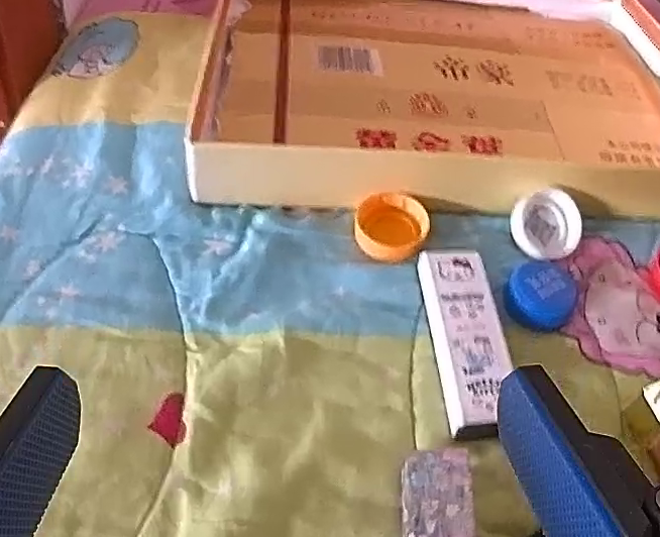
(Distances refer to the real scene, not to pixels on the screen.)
The straight-line distance between pixel <267, 287> and pixel <26, 481> is 159 mm.
Along the camera's viewing axis, pixel <26, 481> is 87 mm out.
Given pixel <381, 511> and pixel <267, 287>, the farther one from the lens is pixel <267, 287>.
Ranking pixel <598, 406> and pixel <564, 85> by depth, the farther comes out as pixel <564, 85>.
